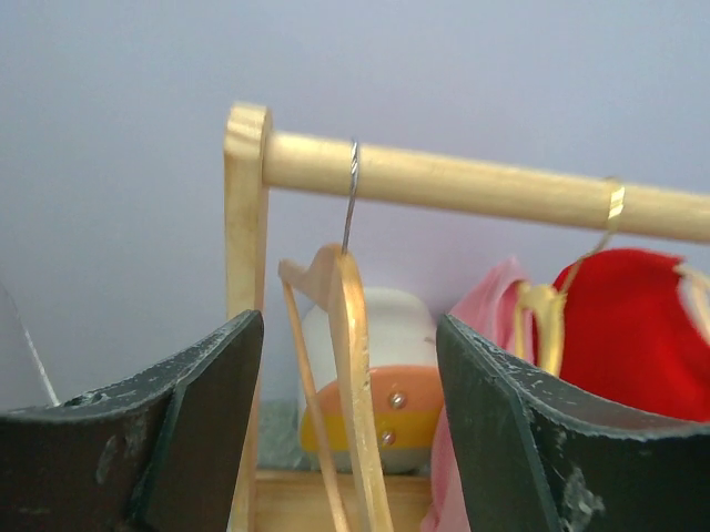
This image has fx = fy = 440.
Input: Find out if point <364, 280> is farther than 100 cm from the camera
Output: no
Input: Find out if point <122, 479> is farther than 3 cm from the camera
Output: yes
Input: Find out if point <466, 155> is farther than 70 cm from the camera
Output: no
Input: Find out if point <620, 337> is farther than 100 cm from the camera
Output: no
